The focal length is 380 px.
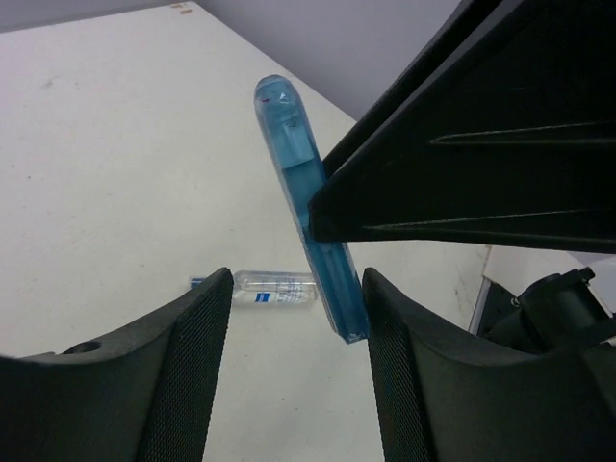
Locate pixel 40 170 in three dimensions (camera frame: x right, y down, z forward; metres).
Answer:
(-0.281, -0.065, 0.381)

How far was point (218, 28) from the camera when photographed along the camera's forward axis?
26.67 inches

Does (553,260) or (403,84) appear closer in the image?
(403,84)

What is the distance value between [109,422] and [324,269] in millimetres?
64

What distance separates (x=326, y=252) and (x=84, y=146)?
1.376 ft

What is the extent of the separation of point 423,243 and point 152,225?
36.0cm

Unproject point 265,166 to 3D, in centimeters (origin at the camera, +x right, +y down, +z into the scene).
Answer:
(-6.6, -9.2, 51.1)

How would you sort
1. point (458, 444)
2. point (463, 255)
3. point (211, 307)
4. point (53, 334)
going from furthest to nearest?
point (463, 255), point (53, 334), point (211, 307), point (458, 444)

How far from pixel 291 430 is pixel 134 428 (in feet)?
0.951

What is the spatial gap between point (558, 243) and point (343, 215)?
5.0 centimetres

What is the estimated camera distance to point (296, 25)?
2.211 feet

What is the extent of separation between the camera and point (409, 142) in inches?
3.35

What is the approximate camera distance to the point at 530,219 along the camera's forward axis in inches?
3.44

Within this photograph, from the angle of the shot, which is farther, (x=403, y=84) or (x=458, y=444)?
(x=403, y=84)

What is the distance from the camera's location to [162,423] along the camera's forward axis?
8.3 centimetres

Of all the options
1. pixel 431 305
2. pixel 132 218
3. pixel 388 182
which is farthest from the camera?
pixel 431 305

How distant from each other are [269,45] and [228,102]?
0.233m

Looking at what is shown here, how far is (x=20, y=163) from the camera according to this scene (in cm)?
37.7

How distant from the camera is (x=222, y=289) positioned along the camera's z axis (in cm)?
13.1

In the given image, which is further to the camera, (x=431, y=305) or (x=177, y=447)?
(x=431, y=305)

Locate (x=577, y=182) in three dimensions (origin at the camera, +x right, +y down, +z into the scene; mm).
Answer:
(58, -11, 82)

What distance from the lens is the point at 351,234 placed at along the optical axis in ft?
0.320

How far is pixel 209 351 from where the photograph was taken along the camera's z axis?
11.7cm
